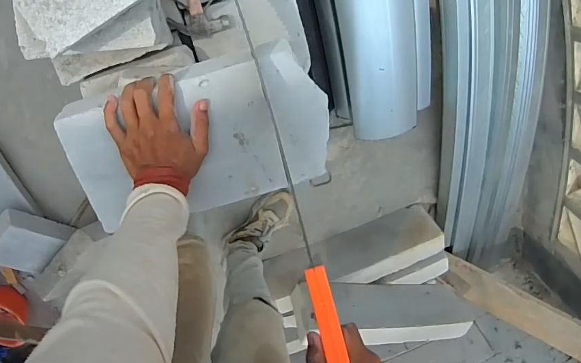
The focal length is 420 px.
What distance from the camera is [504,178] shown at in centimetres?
128.4

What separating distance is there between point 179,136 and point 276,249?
0.970 metres

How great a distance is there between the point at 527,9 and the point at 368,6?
451mm

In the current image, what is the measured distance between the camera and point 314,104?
57.1 cm

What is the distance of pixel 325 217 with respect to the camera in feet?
4.654

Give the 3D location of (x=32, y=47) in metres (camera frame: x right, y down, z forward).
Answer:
(-0.371, -0.187, 0.502)

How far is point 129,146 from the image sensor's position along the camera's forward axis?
0.515 meters

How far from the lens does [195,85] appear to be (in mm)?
519

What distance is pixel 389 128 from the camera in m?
1.083

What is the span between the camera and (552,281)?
5.035ft

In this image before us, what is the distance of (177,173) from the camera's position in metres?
0.530

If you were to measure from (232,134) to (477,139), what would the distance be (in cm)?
85.5

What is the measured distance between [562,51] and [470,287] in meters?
0.900

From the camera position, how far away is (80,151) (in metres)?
0.525

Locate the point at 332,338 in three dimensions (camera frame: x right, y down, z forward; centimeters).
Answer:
(4.8, 16.3, 41.5)

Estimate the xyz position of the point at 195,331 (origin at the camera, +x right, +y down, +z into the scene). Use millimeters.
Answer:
(-138, 238, 619)
